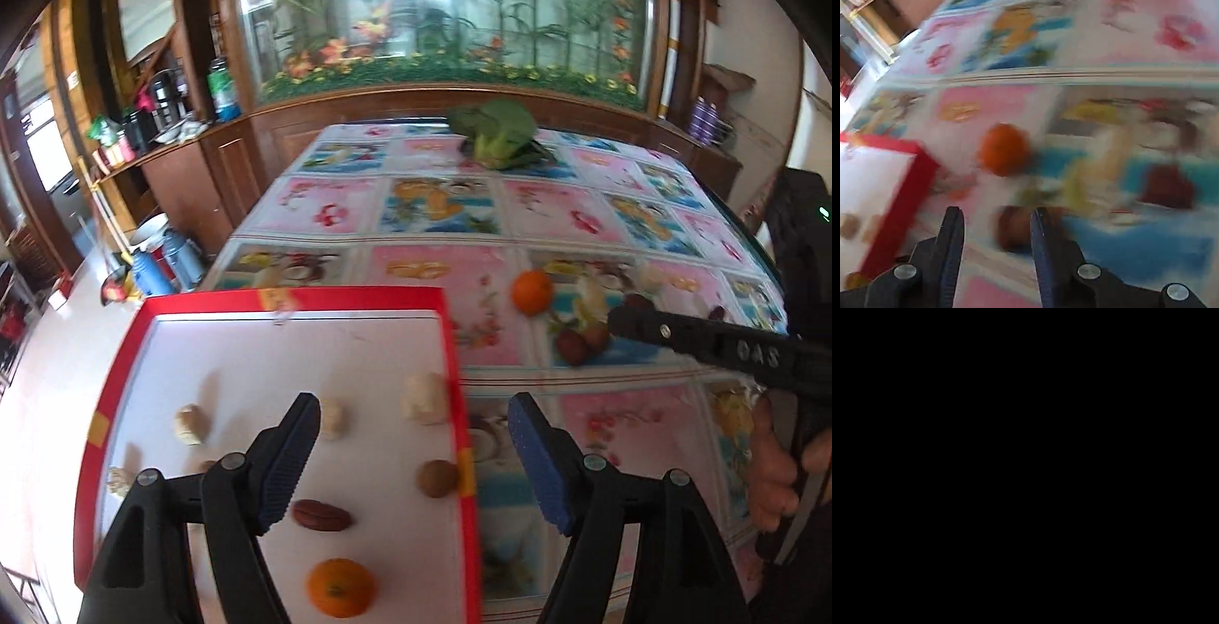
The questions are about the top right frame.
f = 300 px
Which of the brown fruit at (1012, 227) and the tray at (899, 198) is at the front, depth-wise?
The brown fruit
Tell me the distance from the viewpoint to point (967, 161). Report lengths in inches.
8.8 in
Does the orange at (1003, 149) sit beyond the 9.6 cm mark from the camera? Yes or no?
Yes
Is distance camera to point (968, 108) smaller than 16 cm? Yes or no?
No
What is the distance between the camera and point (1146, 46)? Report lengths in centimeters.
20.3 cm
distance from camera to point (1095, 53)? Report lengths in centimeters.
22.5 cm
